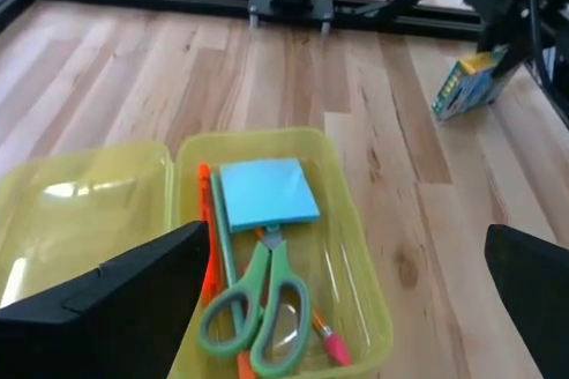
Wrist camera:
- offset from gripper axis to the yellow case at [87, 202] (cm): left: 21 / down: 8
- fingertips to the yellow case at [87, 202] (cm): 30
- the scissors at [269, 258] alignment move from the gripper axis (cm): left: 5 / down: 10
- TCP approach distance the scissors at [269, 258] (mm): 153
